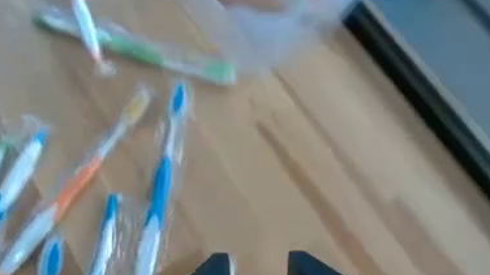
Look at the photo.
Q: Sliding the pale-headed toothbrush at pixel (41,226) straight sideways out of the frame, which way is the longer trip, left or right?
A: right
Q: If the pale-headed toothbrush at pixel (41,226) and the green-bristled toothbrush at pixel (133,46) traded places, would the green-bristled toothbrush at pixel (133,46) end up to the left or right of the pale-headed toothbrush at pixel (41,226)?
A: left
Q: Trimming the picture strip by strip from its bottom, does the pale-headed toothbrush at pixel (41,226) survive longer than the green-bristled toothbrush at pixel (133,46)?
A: no
